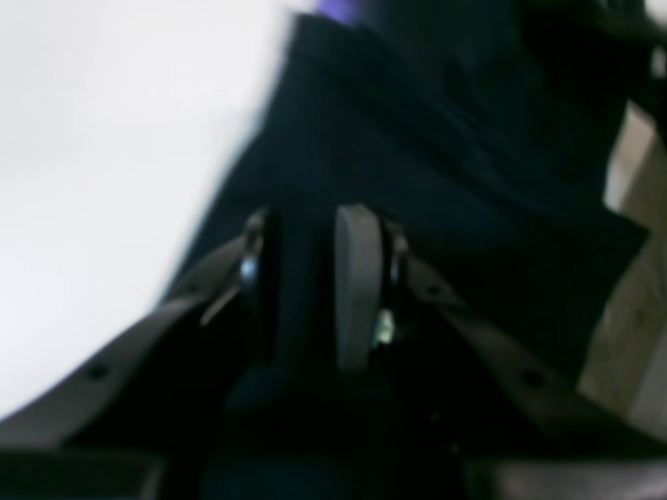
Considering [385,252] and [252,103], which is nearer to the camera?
[385,252]

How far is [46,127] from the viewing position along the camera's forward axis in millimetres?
125

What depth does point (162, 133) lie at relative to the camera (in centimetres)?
13.6

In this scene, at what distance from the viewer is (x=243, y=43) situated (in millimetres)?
147

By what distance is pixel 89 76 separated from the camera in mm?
130

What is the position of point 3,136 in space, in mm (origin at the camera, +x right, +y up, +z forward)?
(-111, 38, 121)

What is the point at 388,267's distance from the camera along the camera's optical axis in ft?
0.296

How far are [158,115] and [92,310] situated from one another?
7.3cm

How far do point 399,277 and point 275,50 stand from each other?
112mm

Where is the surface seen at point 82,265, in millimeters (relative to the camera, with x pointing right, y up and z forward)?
(-86, -5, 125)

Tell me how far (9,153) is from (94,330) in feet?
0.217

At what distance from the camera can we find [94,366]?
2.30 inches

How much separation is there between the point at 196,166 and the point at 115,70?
45mm

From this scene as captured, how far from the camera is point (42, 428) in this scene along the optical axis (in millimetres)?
46

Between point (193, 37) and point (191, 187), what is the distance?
59 millimetres

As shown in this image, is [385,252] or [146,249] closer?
[385,252]

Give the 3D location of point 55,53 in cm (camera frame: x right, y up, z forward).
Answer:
(-9.8, 6.9, 12.7)

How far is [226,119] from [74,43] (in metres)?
0.058

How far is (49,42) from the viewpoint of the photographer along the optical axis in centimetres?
12.7

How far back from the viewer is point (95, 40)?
0.132 meters
